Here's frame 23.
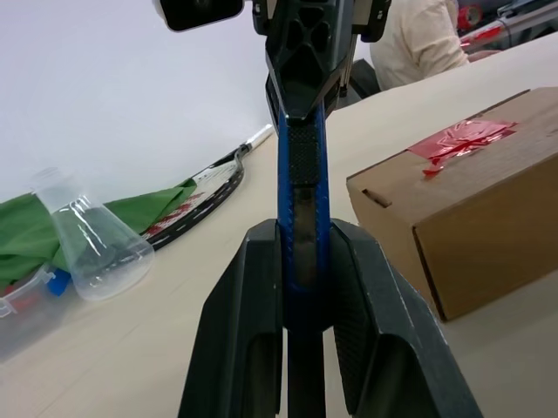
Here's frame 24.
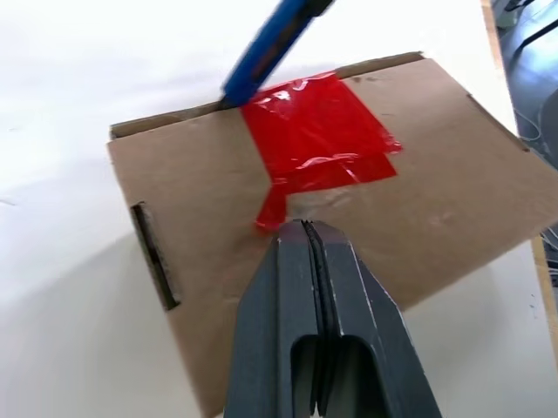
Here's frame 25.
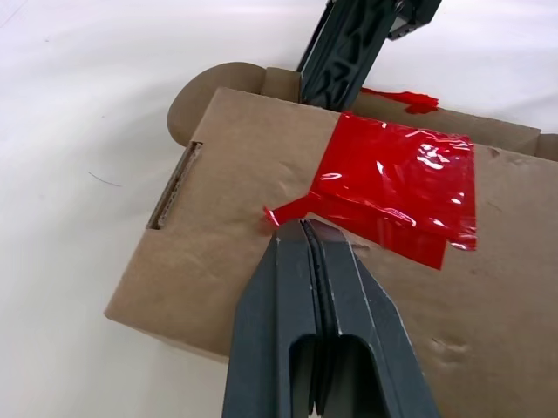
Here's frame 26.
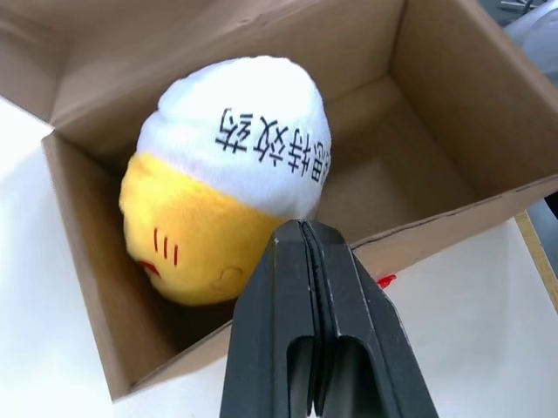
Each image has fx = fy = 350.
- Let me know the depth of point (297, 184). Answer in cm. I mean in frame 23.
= 8.9
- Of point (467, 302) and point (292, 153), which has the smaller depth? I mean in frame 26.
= point (292, 153)
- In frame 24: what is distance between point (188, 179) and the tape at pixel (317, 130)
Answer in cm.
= 5.3
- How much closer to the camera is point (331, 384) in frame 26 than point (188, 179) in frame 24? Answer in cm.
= 5.0
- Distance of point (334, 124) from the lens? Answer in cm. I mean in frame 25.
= 12.3
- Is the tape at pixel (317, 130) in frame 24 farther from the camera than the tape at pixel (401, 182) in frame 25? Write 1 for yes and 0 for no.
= 1
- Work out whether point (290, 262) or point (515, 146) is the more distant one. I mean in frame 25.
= point (515, 146)
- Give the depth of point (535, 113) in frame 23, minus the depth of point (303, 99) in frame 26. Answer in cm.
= 7.5
